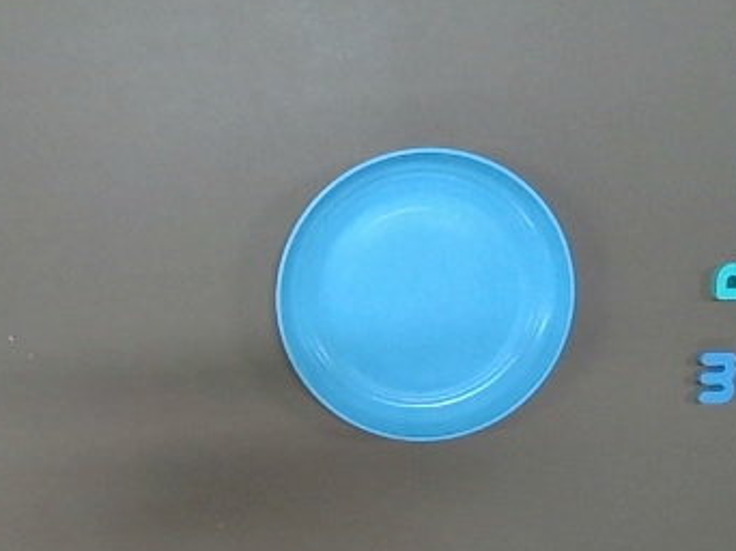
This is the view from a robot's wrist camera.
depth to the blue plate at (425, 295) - 57.8 cm
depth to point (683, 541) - 62.9 cm
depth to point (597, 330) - 60.2 cm
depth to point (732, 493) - 62.9 cm
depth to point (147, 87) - 54.6 cm
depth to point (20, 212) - 54.7 cm
